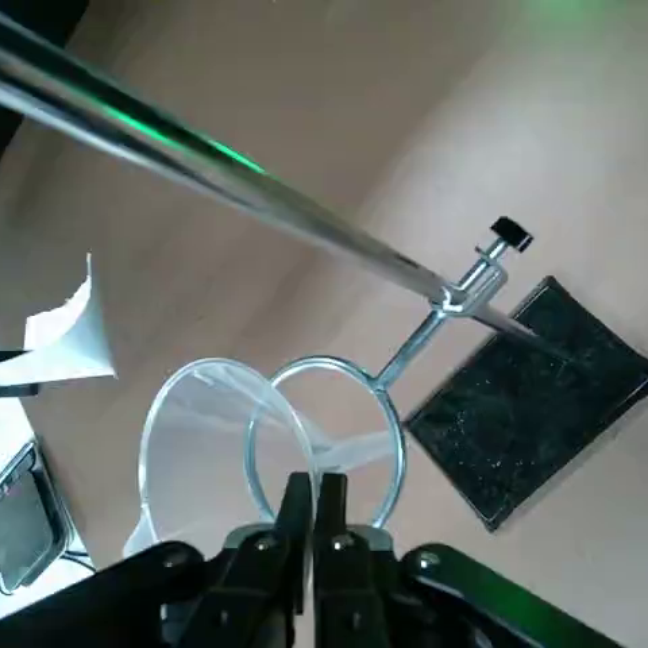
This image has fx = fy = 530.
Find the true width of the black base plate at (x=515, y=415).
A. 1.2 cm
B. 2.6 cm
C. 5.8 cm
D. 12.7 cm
D
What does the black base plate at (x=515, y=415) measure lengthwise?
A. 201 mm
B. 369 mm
A
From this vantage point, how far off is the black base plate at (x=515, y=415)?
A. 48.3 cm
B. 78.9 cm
A
